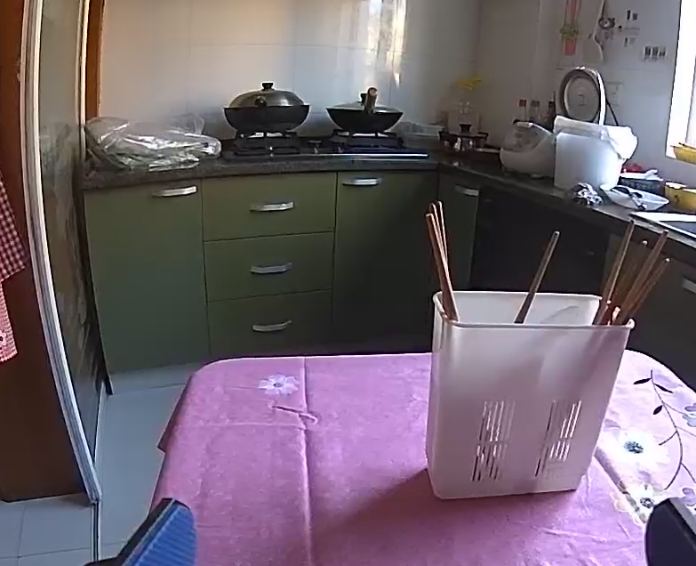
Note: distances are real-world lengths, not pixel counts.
the point at (153, 419) → the point at (281, 236) length: 0.77 m
viewer distance to the point at (475, 115): 2.47 m
point-to-point distance the point at (95, 246)–the point at (68, 408): 0.65 m
distant one of the point at (153, 419), the point at (476, 91): The point at (476, 91)
the point at (95, 246) camera distance: 1.71 m
depth reading for the point at (68, 408): 1.24 m
the point at (281, 236) range from camera: 1.92 m
